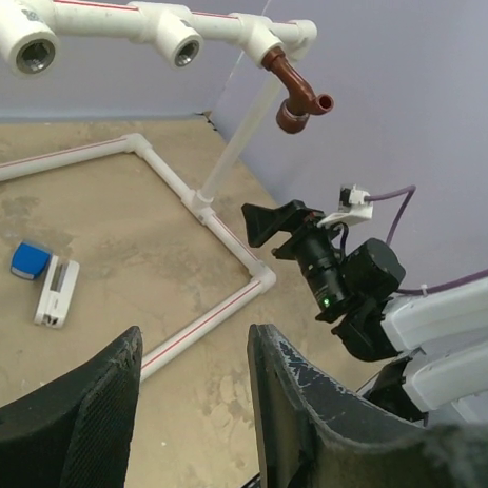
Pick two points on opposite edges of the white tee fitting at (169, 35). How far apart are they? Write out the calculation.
True size ≈ 5.4 cm
Endpoints: (140, 33), (203, 38)
Size in pixels = √((203 - 140)² + (38 - 33)²) = 63 px
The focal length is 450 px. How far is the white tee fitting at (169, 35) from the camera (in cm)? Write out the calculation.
Depth = focal length × true size / size in pixels = 450 × 5.4 / 63 = 38.6 cm
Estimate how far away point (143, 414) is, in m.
0.576
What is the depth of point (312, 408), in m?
0.081
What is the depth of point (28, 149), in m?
0.774
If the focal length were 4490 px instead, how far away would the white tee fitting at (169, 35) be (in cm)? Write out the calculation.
Depth = focal length × true size / size in pixels = 4490 × 5.4 / 63 = 384.9 cm
